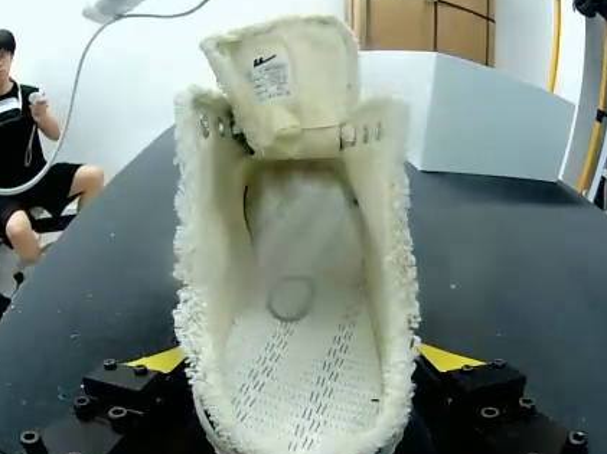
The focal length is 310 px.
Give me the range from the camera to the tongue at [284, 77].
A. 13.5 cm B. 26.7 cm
A
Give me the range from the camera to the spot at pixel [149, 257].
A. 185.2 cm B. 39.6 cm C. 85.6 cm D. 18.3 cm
D
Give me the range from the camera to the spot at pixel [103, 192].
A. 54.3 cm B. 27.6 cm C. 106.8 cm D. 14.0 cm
B
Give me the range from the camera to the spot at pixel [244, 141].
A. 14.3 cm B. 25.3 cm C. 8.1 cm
A
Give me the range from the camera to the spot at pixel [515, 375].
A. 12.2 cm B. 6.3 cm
B
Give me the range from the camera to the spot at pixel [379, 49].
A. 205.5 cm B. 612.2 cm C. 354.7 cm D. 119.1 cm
D
